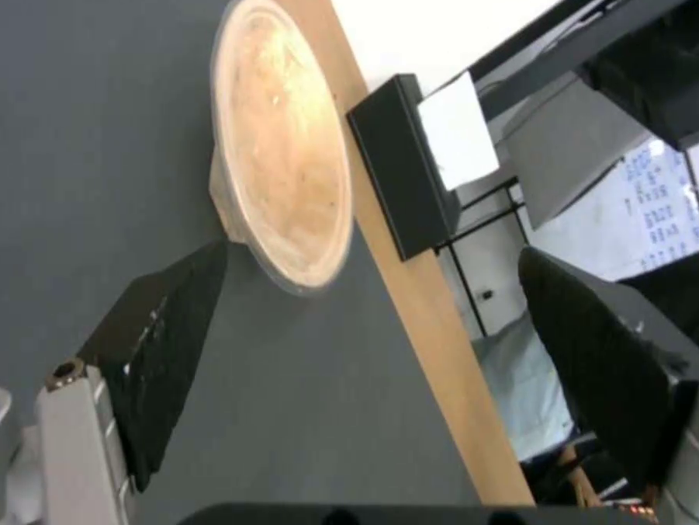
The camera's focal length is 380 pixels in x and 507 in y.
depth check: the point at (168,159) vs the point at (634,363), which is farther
the point at (168,159)
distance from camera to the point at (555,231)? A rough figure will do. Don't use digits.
two hundred fifty-one centimetres
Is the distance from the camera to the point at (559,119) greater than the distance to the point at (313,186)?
yes
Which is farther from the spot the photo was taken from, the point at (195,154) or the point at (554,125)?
the point at (554,125)
